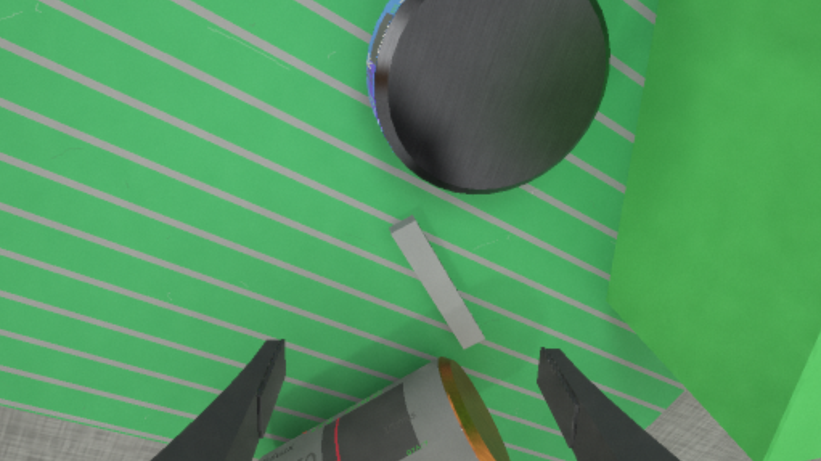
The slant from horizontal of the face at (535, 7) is 0°.
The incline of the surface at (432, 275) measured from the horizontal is 1°.
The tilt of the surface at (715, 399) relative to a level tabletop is 90°.
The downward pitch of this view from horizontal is 59°.
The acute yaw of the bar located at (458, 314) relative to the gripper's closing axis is 60°.
